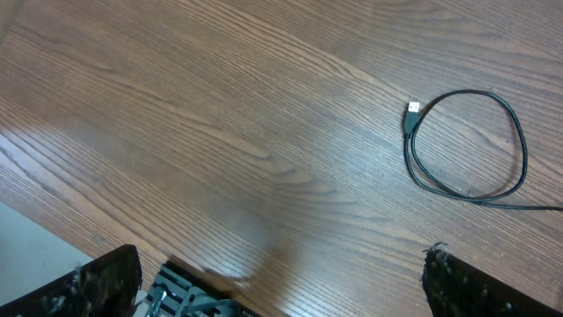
lens-to-surface at (552, 303) distance: 0.363 m
the surface at (459, 11) camera depth: 0.382 m
camera depth of the surface at (90, 50): 0.443 m
the surface at (454, 251) distance from lens: 0.377 m
3D distance between the surface at (391, 267) and the surface at (454, 251): 0.085 m
the surface at (459, 11) to the surface at (552, 303) straight line: 0.395 m
Distance (the surface at (242, 265), the surface at (90, 50)): 0.394 m
